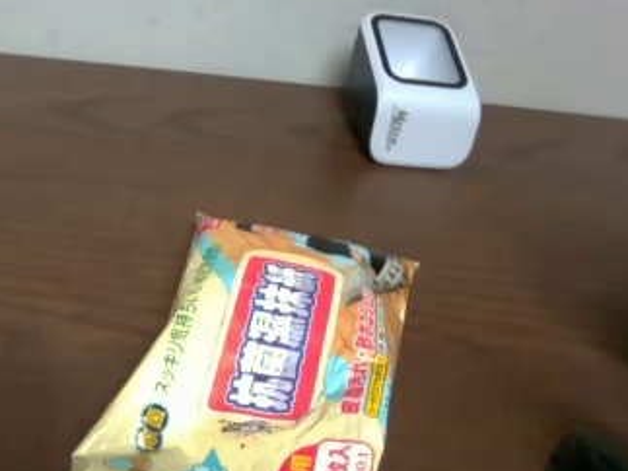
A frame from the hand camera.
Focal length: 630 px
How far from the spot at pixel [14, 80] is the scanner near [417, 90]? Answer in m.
0.309

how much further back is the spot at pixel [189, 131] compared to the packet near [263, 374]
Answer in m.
0.228

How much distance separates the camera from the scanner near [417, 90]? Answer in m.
0.475

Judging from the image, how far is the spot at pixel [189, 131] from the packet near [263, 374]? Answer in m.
0.274

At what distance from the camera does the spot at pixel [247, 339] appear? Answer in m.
0.253

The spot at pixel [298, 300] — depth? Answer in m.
0.271

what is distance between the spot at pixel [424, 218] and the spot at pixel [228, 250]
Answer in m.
0.206

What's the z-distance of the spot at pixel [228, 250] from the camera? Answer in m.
0.284

